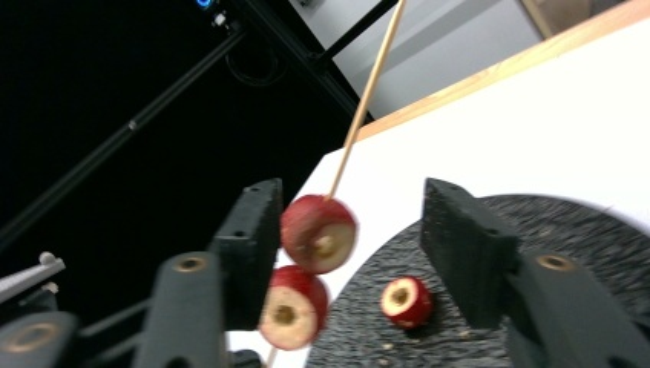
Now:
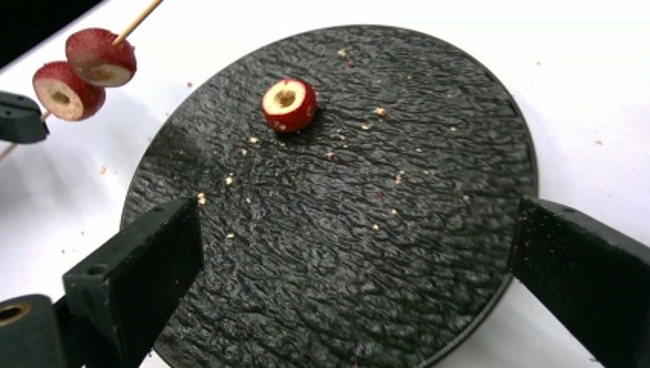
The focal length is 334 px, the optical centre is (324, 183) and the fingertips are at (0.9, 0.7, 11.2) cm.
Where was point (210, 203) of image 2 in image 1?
out of view
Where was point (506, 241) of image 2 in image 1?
out of view
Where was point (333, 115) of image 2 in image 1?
[447, 295]
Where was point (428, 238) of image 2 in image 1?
out of view
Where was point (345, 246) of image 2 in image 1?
out of view
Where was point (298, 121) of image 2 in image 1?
[419, 313]
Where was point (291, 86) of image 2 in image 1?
[402, 284]
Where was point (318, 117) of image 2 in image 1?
[436, 301]
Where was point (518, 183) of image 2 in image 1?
out of view
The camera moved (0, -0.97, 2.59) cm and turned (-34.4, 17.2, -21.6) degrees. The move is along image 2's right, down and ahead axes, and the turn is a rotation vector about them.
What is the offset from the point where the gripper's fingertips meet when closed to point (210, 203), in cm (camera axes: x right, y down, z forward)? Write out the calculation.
Match in image 1: out of view, so can't triangulate
Estimated depth ≈ 18.6 cm
Right of the camera = (x - centre x) × depth / focal length = (210 - 324) × 18.6 / 334 = -6.3 cm
Down from the camera = (y - centre y) × depth / focal length = (203 - 183) × 18.6 / 334 = 1.1 cm
Offset = (right, down, depth) - fingertips = (-6.3, 1.1, 18.6) - (0.9, 0.7, 11.2) = (-7.2, 0.4, 7.4) cm
Would closing now pinch that exact spot? no
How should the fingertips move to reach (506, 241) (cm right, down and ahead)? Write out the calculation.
Match in image 1: out of view, so can't triangulate
Estimated depth ≈ 12.4 cm
Right of the camera = (x - centre x) × depth / focal length = (506 - 324) × 12.4 / 334 = 6.8 cm
Down from the camera = (y - centre y) × depth / focal length = (241 - 183) × 12.4 / 334 = 2.2 cm
Offset = (right, down, depth) - fingertips = (6.8, 2.2, 12.4) - (0.9, 0.7, 11.2) = (5.9, 1.5, 1.2) cm
Would closing now pinch that exact spot? no
